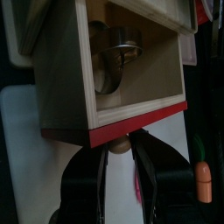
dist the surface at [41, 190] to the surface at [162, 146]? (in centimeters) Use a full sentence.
The distance separating the surface at [41, 190] and the surface at [162, 146] is roughly 13.1 centimeters.
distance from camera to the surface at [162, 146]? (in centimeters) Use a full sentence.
The picture puts the surface at [162, 146] at a depth of 9.8 centimeters.
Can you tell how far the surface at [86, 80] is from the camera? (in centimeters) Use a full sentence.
The distance between the lens and the surface at [86, 80] is 7.8 centimeters.
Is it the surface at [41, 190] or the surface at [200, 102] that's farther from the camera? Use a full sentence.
Of the surface at [41, 190] and the surface at [200, 102], the one with the larger depth is the surface at [200, 102].
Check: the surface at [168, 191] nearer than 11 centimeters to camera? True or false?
True.
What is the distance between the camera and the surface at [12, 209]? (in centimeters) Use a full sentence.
The surface at [12, 209] lies at roughly 13.4 centimeters from the camera.
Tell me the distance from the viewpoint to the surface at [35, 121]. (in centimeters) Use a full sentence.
The surface at [35, 121] lies at roughly 14.7 centimeters from the camera.
